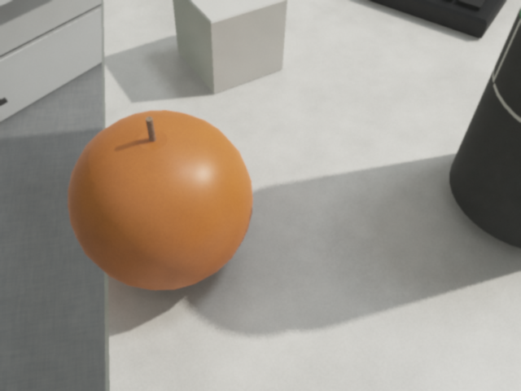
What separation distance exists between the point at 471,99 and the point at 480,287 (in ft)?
0.435

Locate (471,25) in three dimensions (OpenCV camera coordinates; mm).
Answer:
(142, -114, 361)

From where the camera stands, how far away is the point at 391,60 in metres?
0.346

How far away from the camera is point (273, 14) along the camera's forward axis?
0.302 meters

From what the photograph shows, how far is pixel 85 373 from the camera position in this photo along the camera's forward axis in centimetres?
82.4

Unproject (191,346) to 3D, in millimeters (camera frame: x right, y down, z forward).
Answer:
(-28, 61, 217)

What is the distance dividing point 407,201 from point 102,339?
712 mm

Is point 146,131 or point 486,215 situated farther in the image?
point 486,215

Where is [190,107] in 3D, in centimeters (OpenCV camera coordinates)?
(-4.1, -5.1, 31.1)

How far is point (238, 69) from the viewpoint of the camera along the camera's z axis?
316mm

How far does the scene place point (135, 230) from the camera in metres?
0.187

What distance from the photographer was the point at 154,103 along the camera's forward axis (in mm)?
313

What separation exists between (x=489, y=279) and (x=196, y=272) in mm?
134

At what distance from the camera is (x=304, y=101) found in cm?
31.8

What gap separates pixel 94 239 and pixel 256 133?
0.130 meters

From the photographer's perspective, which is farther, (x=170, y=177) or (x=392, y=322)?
(x=392, y=322)

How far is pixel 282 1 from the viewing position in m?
0.299

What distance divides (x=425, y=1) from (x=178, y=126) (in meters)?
0.245

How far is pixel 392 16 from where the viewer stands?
38.0 cm

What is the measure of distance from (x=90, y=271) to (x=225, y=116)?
0.714 metres

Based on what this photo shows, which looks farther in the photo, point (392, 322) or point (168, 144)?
point (392, 322)
